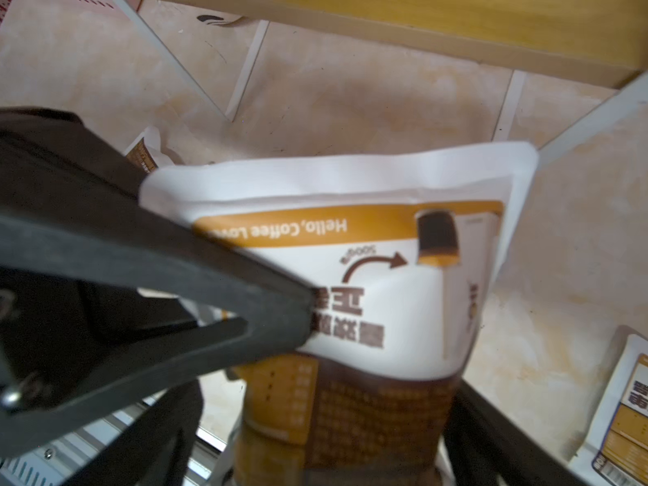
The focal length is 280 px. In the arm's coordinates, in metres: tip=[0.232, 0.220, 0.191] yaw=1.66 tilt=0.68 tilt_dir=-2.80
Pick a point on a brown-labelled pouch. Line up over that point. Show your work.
Brown-labelled pouch: pixel (387, 263)
Where the gripper would land: (316, 398)
Gap right in the image ≈ 0.024 m
Gap up in the image ≈ 0.040 m
Image right, in the arm's axes = (cos(yaw), sin(yaw)) = (cos(1.66), sin(1.66)) = (-0.089, 0.996)
Image up, in the arm's axes = (-sin(yaw), cos(yaw)) = (-0.996, -0.089)
Move = gap right * image right + gap up * image up = 0.024 * (-0.089, 0.996) + 0.040 * (-0.996, -0.089) = (-0.042, 0.020) m
Target = tip + move = (0.232, 0.220) + (-0.042, 0.020) = (0.190, 0.240) m
Distance to move = sqrt((-0.042)^2 + 0.020^2) = 0.047 m
Lined up before the move (within 0.02 m)? 0.047 >= 0.02, so no
